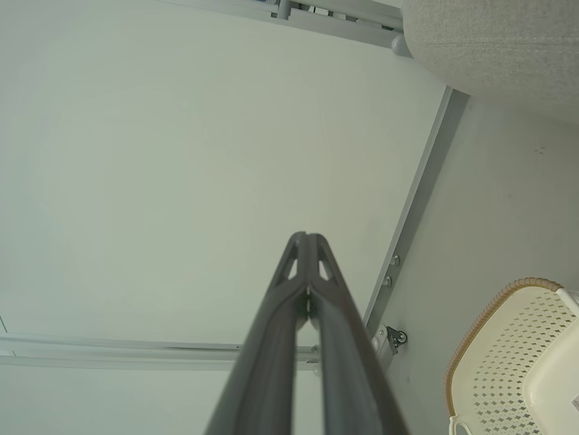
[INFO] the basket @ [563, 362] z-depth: 41.7 cm
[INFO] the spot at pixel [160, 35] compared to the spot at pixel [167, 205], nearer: the spot at pixel [160, 35]
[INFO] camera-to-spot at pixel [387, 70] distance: 62.2 cm
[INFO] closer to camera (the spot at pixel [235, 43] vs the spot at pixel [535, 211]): the spot at pixel [535, 211]
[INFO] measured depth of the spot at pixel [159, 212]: 78.7 cm
